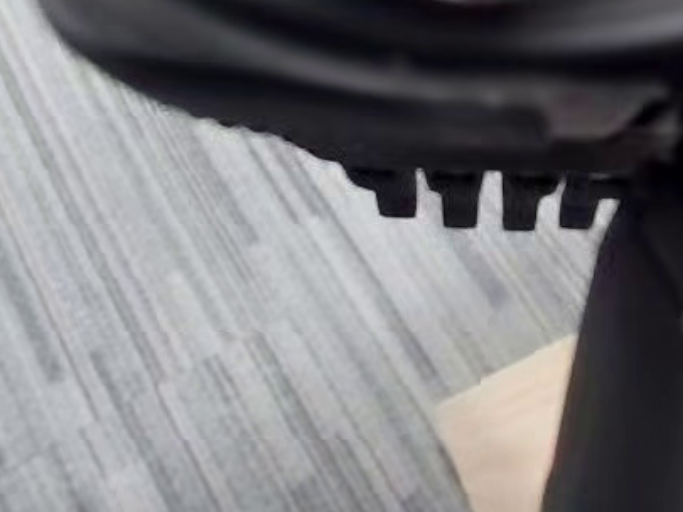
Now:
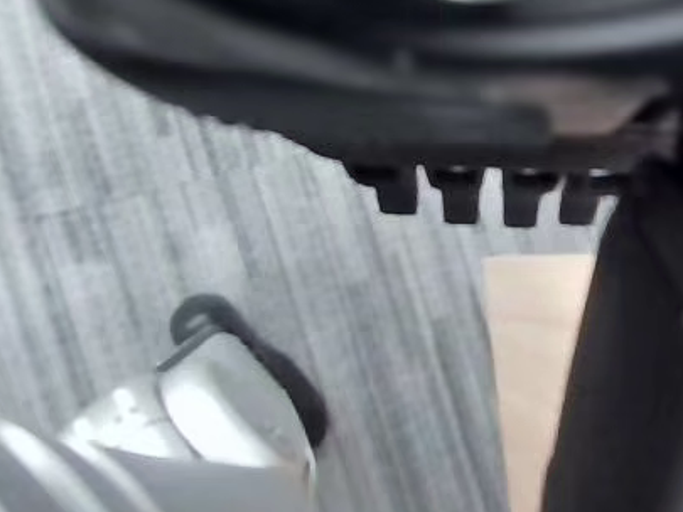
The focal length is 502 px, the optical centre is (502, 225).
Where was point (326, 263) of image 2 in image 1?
[257, 472]
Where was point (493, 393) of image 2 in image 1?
out of view
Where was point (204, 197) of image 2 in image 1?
[105, 439]
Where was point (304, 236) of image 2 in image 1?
[226, 448]
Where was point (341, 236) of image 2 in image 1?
[269, 435]
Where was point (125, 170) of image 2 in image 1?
[14, 435]
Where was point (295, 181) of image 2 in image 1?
[206, 388]
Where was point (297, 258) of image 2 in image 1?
[222, 477]
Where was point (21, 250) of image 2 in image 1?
out of view
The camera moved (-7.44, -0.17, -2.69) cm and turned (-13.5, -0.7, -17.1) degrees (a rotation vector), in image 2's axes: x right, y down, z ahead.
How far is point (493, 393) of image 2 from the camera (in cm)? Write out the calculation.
In image 1: out of view, so can't triangulate
Depth by eye ≈ 57.5 cm
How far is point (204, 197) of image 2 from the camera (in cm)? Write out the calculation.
In image 1: (105, 439)
Lens distortion: small
Without the rotation = (105, 439) rotated by (13.5, 0.7, 17.1) degrees = (105, 195)
Shift in x = 105 − 204 = -99 px
Pixels from centre = 105 − 502 = -397 px
Depth = (focal length × move right − pixels from centre × move ahead) / shift = (502 × (-7.44) − (-397) × (-2.69)) / (-99) = (-3734.88 − 1067.93) / (-99) = -4802.81 / (-99) = 48.5 cm
